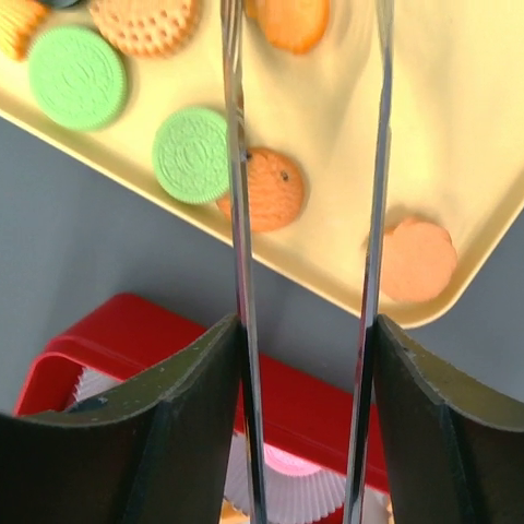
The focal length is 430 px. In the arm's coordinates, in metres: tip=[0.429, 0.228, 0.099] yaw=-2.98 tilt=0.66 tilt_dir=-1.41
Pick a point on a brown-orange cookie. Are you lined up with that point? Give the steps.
Brown-orange cookie: pixel (144, 27)
Where the gripper would land if lowered vertically: (309, 276)
Gap right in the image ≈ -0.072 m
Gap up in the image ≈ 0.113 m
Image right, in the arm's axes = (cos(yaw), sin(yaw)) = (cos(-2.98), sin(-2.98)) = (-0.987, -0.161)
Image up, in the arm's axes = (-sin(yaw), cos(yaw)) = (0.161, -0.987)
Move = gap right · image right + gap up · image up = -0.072 · (-0.987, -0.161) + 0.113 · (0.161, -0.987) = (0.089, -0.100) m
New position = tip + move = (0.429, 0.228) + (0.089, -0.100) = (0.518, 0.128) m
Length of the move = √(0.089² + (-0.100)²) = 0.134 m
Lined up (within 0.02 m)? 0.134 ≥ 0.02, so no
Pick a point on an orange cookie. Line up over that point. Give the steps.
Orange cookie: pixel (275, 179)
Where the gripper would land if lowered vertically: (309, 276)
Gap right in the image ≈ -0.016 m
Gap up in the image ≈ 0.048 m
Image right, in the arm's axes = (cos(yaw), sin(yaw)) = (cos(-2.98), sin(-2.98)) = (-0.987, -0.161)
Image up, in the arm's axes = (-sin(yaw), cos(yaw)) = (0.161, -0.987)
Move = gap right · image right + gap up · image up = -0.016 · (-0.987, -0.161) + 0.048 · (0.161, -0.987) = (0.024, -0.045) m
New position = tip + move = (0.429, 0.228) + (0.024, -0.045) = (0.453, 0.183) m
Length of the move = √(0.024² + (-0.045)²) = 0.051 m
Lined up before the move (within 0.02 m)? 0.051 ≥ 0.02, so no
